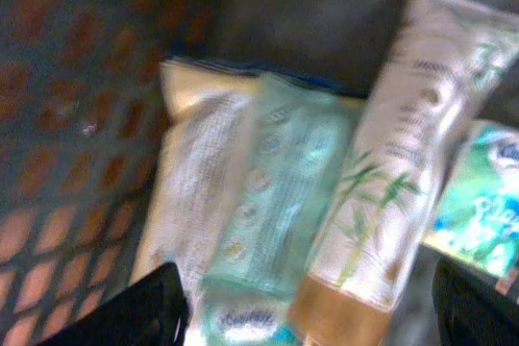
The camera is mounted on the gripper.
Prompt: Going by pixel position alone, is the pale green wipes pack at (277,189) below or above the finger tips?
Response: above

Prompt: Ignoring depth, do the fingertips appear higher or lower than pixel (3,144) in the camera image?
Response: lower

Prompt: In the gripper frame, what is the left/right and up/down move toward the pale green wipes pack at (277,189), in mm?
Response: left: 18 mm, down: 29 mm

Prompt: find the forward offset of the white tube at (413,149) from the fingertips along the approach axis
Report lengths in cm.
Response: ~8.1 cm

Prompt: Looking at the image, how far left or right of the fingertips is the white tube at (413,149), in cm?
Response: right: 5.1 cm

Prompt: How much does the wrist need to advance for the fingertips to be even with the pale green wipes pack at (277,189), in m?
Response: ~0.098 m

